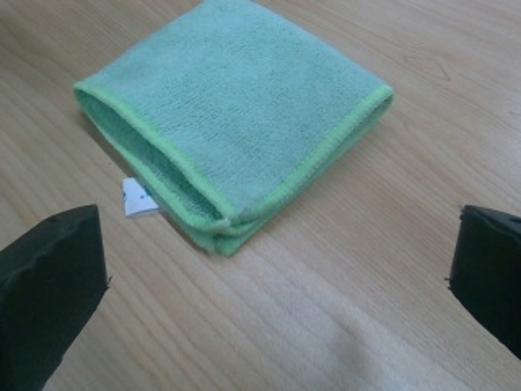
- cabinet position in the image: not in this picture
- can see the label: Y
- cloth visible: Y
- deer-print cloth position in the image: no deer-print cloth in view
